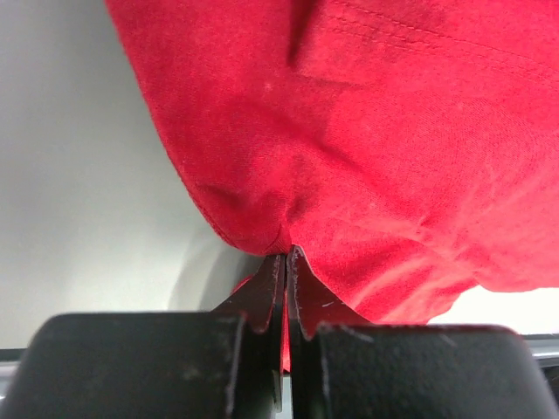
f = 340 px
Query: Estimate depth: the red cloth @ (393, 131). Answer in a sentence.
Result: The red cloth @ (393, 131) lies at roughly 5.6 inches from the camera.
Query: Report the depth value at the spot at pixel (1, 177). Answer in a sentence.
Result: The spot at pixel (1, 177) appears at a camera distance of 4.3 inches.
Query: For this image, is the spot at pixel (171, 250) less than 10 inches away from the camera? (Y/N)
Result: Y
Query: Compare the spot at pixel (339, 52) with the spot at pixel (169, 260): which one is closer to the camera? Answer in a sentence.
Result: Of the two, the spot at pixel (339, 52) and the spot at pixel (169, 260), the one nearest the camera is the spot at pixel (339, 52).
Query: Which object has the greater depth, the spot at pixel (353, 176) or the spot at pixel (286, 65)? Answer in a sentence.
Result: Seen from the camera, of the spot at pixel (353, 176) and the spot at pixel (286, 65) the further one is the spot at pixel (353, 176).
